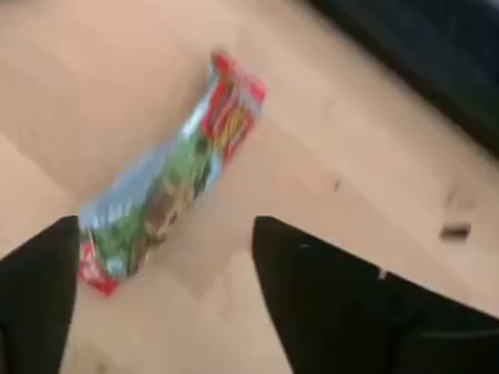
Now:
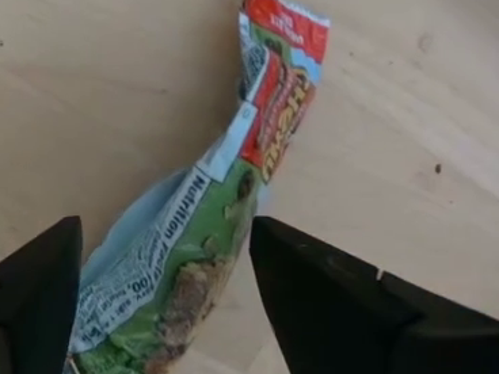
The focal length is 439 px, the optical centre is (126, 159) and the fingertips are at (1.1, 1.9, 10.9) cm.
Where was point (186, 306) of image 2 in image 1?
[159, 204]
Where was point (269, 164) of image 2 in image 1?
[221, 144]
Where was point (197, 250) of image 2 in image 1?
[169, 175]
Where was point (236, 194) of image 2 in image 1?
[195, 148]
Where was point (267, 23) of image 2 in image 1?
[227, 71]
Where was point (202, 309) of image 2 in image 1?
[170, 214]
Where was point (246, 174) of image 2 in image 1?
[202, 139]
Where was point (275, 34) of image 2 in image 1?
[231, 77]
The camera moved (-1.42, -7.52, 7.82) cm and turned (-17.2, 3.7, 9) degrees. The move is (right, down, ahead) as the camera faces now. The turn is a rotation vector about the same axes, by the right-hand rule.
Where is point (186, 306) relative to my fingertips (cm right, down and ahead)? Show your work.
Same point in image 1: (159, 204)
Lens distortion: small
Without the rotation = (159, 204) rotated by (17.2, -3.7, -9) degrees = (127, 68)
Shift in y = 68 - 306 = -238 px
Pixels from centre = 68 - 159 = -91 px
Depth = (focal length · move down - pixels from centre · move ahead) / shift = (439 · (-7.52) - (-91) · 7.82) / (-238) = (-3301.28 - (-711.62)) / (-238) = -2589.66 / (-238) = 10.9 cm
Right of the camera = (x - centre x) · depth / focal length = (186 - 126) · 10.9 / 439 = 1.5 cm
Down from the camera = (y - centre y) · depth / focal length = (306 - 159) · 10.9 / 439 = 3.6 cm
Offset = (right, down, depth) - fingertips = (1.5, 3.6, 10.9) - (1.1, 1.9, 10.9) = (0.4, 1.7, 0.0) cm
If I closed now, would that point be between the fingertips? maybe
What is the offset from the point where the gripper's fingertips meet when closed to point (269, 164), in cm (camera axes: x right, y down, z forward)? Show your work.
Same point in image 1: (221, 144)
Lens distortion: small
Without the rotation = (221, 144) rotated by (17.2, -3.7, -9) degrees = (182, -6)
Shift in y = -6 - 164 = -170 px
Pixels from centre = -6 - 159 = -165 px
Depth = (focal length · move down - pixels from centre · move ahead) / shift = (439 · (-7.52) - (-165) · 7.82) / (-170) = (-3301.28 - (-1290.3)) / (-170) = -2010.98 / (-170) = 11.8 cm
Right of the camera = (x - centre x) · depth / focal length = (269 - 126) · 11.8 / 439 = 3.8 cm
Down from the camera = (y - centre y) · depth / focal length = (164 - 159) · 11.8 / 439 = 0.1 cm
Offset = (right, down, depth) - fingertips = (3.8, 0.1, 11.8) - (1.1, 1.9, 10.9) = (2.7, -1.8, 0.9) cm
If I closed now, would that point be between the fingertips? maybe
